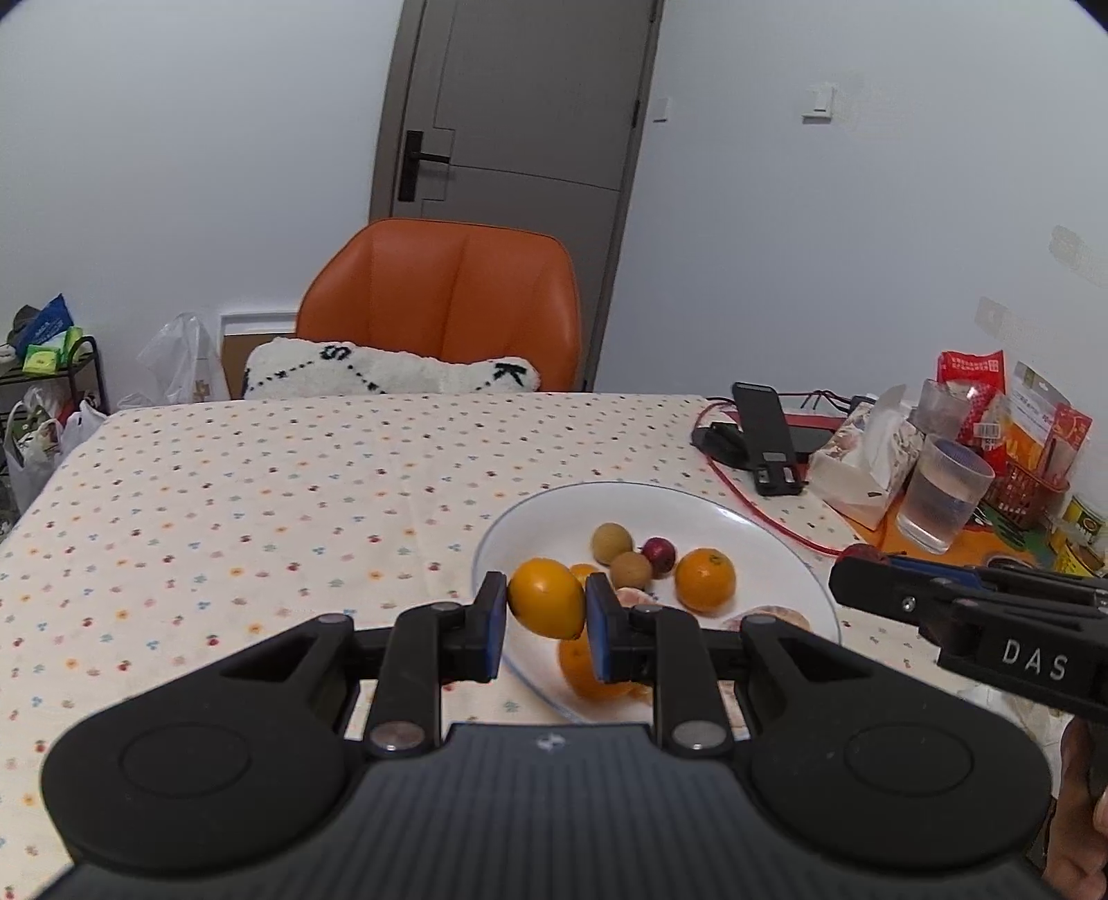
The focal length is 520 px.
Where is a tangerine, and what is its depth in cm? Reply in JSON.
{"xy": [705, 580], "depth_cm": 28.4}
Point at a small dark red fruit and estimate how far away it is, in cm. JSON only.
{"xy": [658, 552], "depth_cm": 31.0}
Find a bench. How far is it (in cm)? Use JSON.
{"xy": [243, 499], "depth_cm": 32.6}
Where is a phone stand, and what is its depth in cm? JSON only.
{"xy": [766, 437], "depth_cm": 47.4}
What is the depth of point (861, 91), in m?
0.733
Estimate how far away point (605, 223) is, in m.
1.719
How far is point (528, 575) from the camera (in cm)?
14.7
